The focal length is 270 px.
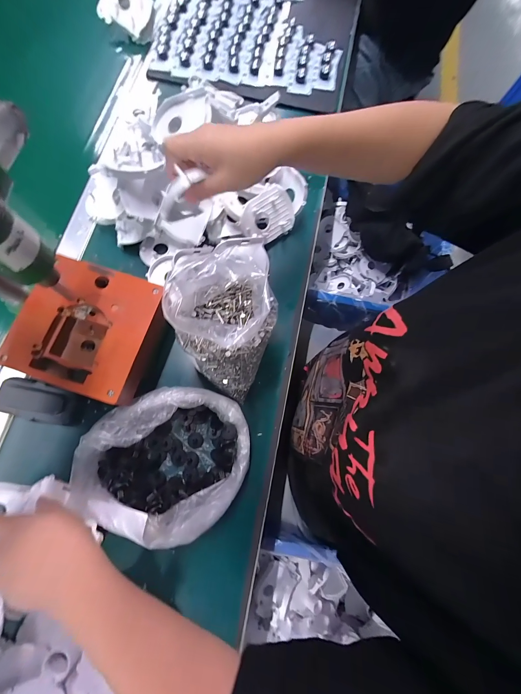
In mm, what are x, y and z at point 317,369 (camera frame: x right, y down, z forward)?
(79, 34, 390)

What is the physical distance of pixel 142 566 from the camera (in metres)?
0.304

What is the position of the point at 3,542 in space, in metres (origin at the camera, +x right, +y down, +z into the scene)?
(-0.223, 0.171, 0.218)

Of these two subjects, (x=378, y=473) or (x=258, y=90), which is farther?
(x=258, y=90)

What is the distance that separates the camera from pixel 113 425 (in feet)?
1.005

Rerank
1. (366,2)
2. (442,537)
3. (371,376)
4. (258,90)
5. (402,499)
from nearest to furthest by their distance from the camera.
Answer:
(442,537) < (402,499) < (371,376) < (258,90) < (366,2)

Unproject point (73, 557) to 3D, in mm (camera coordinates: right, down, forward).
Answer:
(-160, 180, 217)

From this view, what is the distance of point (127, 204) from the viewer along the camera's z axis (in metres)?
0.358

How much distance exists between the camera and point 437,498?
0.189 metres

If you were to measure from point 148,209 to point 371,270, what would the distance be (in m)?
0.614

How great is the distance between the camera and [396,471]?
207mm

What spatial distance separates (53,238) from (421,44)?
120.7cm

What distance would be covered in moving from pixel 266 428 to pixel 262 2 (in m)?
0.820

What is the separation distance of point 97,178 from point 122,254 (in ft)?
0.385

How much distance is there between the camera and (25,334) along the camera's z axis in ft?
0.990

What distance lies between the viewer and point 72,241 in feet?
1.429

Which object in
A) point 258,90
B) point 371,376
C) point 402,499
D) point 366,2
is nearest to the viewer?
point 402,499

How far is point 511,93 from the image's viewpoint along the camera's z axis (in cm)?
116.3

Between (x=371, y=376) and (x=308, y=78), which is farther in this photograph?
(x=308, y=78)

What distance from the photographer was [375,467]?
0.215 metres

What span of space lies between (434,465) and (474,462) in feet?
0.075

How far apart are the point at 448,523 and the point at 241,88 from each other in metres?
0.697

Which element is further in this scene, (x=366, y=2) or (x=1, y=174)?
(x=366, y=2)
